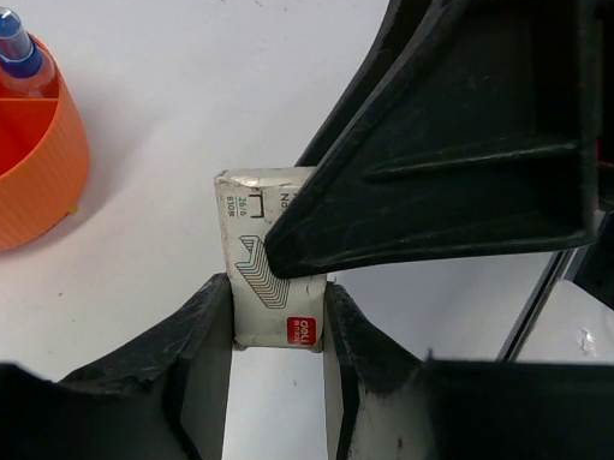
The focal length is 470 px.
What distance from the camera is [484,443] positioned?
0.032 metres

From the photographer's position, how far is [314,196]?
0.395 feet

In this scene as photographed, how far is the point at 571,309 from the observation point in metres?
0.379

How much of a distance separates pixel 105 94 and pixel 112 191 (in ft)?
0.330

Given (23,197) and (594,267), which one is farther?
(594,267)

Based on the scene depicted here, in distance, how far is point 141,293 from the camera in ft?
1.112

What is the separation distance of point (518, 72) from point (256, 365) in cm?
8.9

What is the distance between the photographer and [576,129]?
0.107 m

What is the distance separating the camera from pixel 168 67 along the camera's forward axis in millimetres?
435

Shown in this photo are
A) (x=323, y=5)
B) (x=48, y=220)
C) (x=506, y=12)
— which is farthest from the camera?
(x=323, y=5)

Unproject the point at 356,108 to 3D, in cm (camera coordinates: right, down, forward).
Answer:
(1.5, -3.7, 14.7)

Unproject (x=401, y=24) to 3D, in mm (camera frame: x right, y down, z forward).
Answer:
(29, -63, 146)

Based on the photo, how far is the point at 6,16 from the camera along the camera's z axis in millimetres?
242

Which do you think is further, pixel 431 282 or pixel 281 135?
pixel 281 135

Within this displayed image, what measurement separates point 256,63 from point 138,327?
0.268 metres

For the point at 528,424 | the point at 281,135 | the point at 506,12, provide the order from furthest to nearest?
1. the point at 281,135
2. the point at 506,12
3. the point at 528,424

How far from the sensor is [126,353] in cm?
8.4

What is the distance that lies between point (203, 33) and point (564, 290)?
1.313 ft

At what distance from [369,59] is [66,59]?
0.375 meters

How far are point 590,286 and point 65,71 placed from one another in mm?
487

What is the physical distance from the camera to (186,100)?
1.381 ft

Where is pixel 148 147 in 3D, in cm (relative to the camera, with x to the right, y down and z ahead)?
(-13.3, -6.9, 39.4)

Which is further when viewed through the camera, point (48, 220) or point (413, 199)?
point (48, 220)
